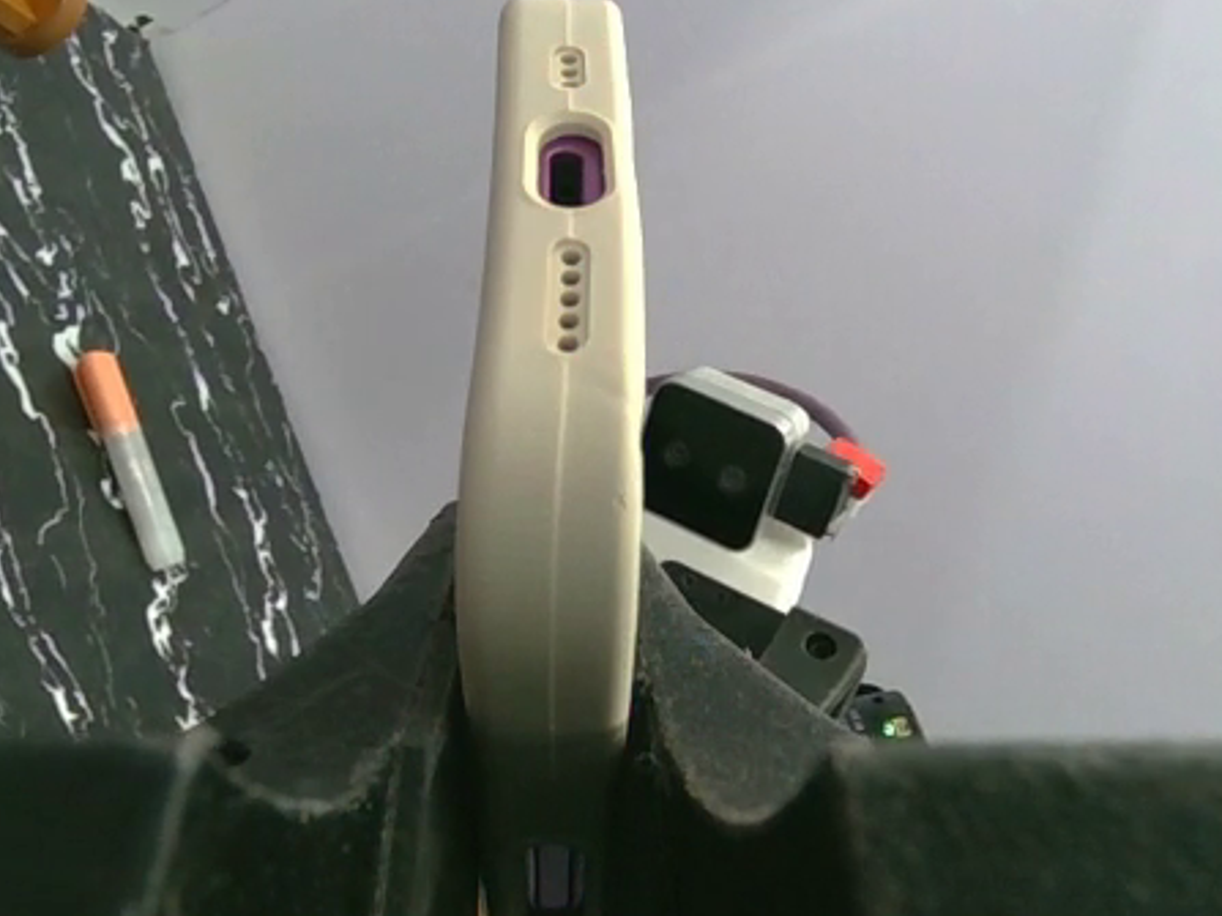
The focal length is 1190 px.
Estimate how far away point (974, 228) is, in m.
0.78
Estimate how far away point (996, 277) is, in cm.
77.5
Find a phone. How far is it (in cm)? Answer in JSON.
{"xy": [550, 458], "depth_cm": 8.7}
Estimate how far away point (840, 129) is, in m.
0.81
